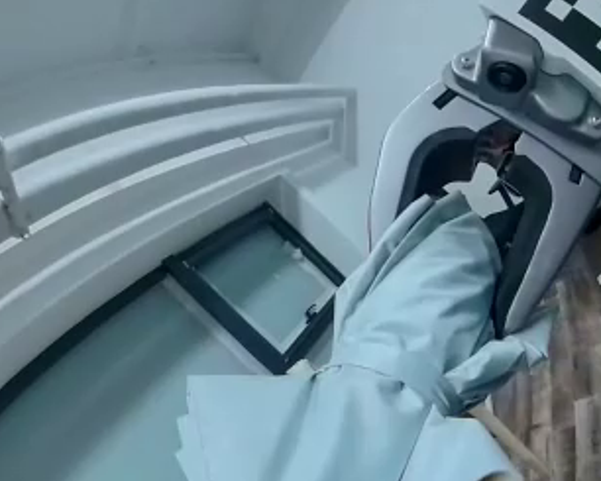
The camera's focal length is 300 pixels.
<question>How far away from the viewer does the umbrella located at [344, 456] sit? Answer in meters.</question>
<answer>0.07 meters</answer>
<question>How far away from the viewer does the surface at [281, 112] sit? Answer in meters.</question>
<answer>2.12 meters</answer>
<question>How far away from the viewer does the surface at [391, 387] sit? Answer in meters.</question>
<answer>0.10 meters</answer>
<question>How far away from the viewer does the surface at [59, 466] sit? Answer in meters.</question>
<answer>0.84 meters</answer>
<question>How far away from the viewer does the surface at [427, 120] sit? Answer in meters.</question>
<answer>0.16 meters</answer>
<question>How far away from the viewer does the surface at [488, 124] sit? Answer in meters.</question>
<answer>0.14 meters</answer>
